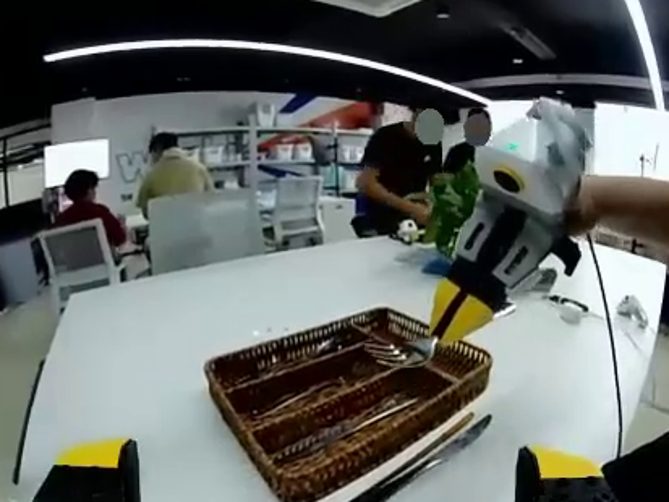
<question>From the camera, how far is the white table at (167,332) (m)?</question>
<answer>0.65 m</answer>
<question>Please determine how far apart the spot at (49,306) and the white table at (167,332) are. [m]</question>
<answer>3.47 m</answer>
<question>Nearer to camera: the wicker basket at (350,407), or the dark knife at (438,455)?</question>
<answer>the dark knife</answer>
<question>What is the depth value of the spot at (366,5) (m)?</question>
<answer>2.20 m</answer>
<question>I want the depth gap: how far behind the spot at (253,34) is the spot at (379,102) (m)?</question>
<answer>2.49 m</answer>
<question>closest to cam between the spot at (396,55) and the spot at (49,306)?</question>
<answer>the spot at (49,306)</answer>
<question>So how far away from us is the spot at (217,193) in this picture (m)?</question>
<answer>1.30 m</answer>
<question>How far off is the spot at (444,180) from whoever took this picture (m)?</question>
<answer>0.90 m</answer>
